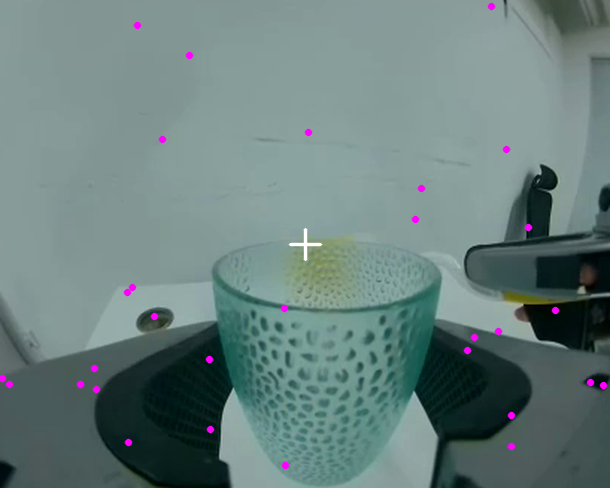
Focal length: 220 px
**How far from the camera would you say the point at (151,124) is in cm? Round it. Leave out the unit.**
46

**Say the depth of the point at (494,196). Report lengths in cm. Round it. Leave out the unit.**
102

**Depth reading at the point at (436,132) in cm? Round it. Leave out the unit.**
73

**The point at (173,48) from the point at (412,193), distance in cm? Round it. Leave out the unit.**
91

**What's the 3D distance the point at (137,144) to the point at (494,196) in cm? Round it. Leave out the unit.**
162

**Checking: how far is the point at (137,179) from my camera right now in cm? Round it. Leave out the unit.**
51

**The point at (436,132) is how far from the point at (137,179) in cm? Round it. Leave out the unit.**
102

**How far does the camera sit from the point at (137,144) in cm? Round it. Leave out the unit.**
47

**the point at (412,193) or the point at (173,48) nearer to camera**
point at (173,48)

